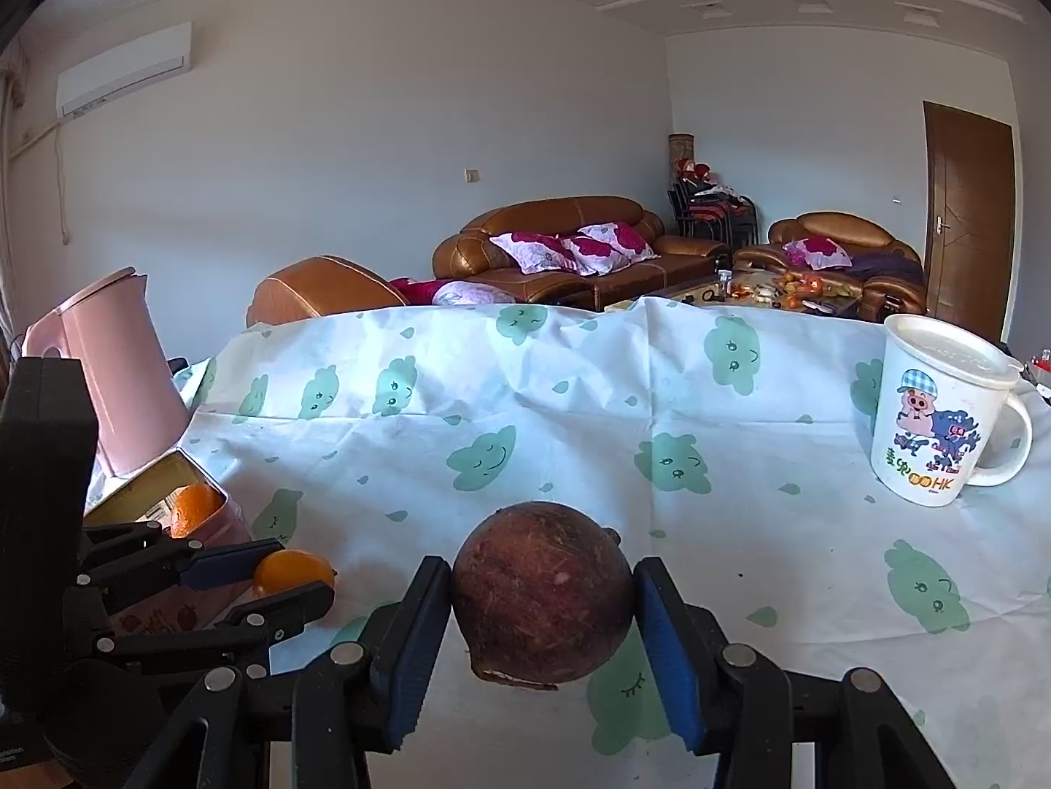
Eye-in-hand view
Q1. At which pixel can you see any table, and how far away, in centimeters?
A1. (607, 402), 33.0 cm

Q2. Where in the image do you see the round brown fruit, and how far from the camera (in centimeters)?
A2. (543, 592), 10.0 cm

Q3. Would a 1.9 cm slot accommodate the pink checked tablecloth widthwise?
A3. I'd need a view that shows the pink checked tablecloth, and this one doesn't.

